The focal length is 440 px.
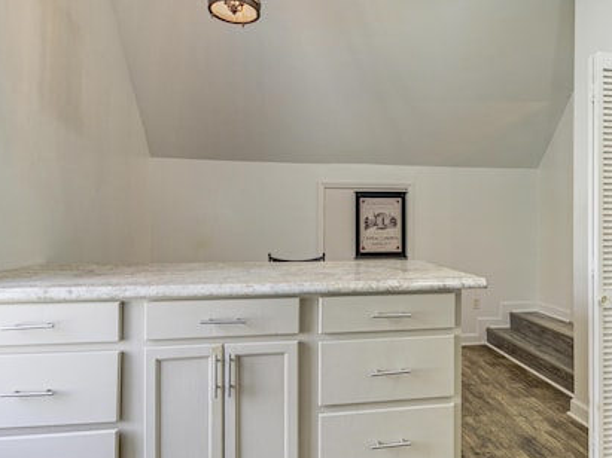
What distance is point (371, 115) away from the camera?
153 inches

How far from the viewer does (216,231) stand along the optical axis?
14.1 feet

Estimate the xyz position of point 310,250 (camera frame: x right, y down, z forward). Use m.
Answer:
(0.06, 0.21, 4.31)

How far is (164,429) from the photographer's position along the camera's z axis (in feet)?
5.32

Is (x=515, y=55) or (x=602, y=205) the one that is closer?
(x=602, y=205)

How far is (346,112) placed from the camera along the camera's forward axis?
3876 millimetres

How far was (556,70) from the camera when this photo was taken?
11.6 ft

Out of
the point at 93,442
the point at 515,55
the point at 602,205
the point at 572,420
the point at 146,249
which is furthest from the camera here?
the point at 146,249

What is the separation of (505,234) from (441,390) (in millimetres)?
3127

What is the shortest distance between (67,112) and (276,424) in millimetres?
2021

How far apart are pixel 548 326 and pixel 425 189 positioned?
1716 mm

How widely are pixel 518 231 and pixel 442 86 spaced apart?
1.75 meters

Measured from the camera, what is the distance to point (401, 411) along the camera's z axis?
1.67m

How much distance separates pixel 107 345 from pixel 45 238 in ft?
3.51

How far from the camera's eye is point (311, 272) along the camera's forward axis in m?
1.96

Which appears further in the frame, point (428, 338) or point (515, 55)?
point (515, 55)

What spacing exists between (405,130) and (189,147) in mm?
1954

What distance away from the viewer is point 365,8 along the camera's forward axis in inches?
128

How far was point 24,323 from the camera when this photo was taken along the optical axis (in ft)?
5.20

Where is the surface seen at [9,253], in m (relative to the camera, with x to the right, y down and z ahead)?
(-1.29, 0.11, 2.14)

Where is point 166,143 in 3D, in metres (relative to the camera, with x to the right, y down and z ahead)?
(-1.20, -0.75, 4.10)

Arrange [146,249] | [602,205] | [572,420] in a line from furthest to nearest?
[146,249], [572,420], [602,205]
